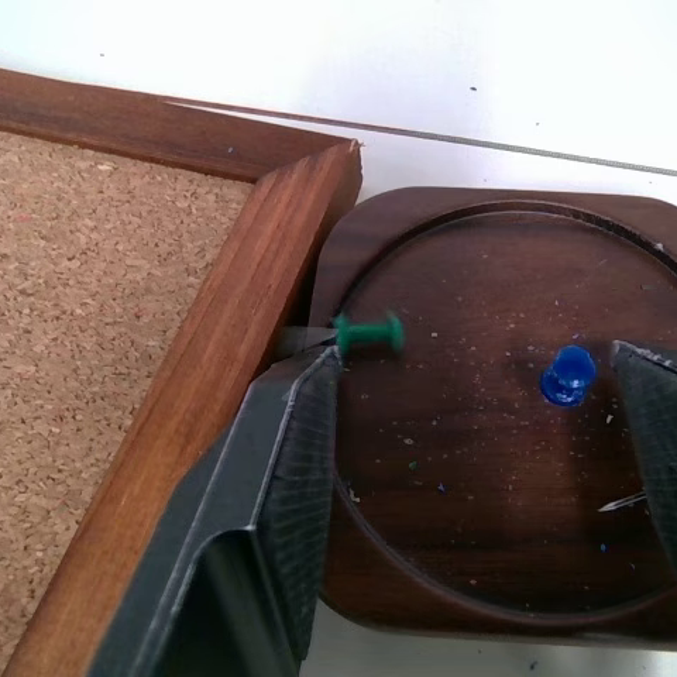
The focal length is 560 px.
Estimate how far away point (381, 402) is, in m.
0.108
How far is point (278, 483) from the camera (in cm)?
6.5
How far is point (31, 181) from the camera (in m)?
0.131
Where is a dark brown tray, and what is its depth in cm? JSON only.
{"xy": [492, 478], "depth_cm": 10.2}
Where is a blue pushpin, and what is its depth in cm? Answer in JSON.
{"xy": [569, 375], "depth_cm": 10.4}
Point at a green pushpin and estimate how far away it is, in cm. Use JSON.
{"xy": [370, 333], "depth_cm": 11.3}
